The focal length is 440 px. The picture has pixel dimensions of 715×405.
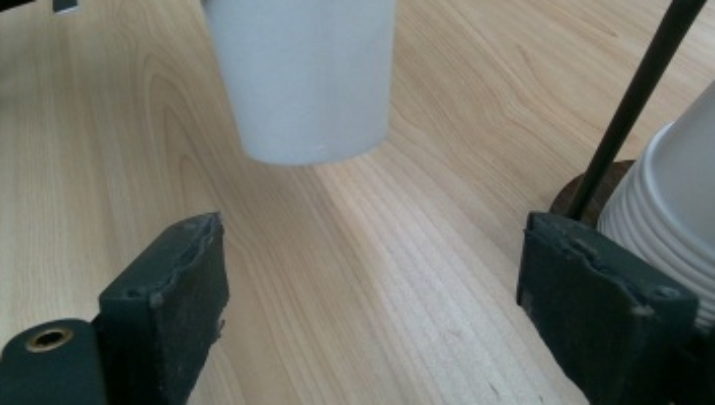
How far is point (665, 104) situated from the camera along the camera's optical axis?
0.258 m

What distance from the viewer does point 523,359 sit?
0.178 meters

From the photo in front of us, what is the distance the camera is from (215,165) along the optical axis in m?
0.252

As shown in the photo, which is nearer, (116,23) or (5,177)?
(5,177)

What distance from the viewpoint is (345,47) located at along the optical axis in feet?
0.428

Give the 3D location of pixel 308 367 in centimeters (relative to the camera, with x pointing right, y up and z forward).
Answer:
(-2.0, -6.9, 18.1)

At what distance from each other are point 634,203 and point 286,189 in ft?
0.519

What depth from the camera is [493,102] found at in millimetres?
268

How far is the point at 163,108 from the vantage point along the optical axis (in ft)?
0.936

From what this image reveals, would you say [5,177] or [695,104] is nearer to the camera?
[695,104]

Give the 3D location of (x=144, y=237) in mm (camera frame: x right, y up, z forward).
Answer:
(-112, -19, 225)

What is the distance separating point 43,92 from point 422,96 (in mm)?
267

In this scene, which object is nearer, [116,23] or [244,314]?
[244,314]

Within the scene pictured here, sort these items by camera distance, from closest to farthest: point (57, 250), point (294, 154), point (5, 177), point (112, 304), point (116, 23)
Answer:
1. point (112, 304)
2. point (294, 154)
3. point (57, 250)
4. point (5, 177)
5. point (116, 23)

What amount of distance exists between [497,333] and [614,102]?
16.2cm

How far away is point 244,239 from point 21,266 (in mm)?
120

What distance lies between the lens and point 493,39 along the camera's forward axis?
11.95 inches

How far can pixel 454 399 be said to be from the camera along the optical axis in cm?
17.1

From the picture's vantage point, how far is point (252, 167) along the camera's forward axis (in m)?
0.249

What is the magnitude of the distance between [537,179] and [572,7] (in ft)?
0.534

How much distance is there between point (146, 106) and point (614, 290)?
0.292 meters

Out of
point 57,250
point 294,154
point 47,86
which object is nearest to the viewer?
point 294,154

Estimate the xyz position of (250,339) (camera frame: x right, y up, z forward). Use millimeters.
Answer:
(-47, -60, 190)
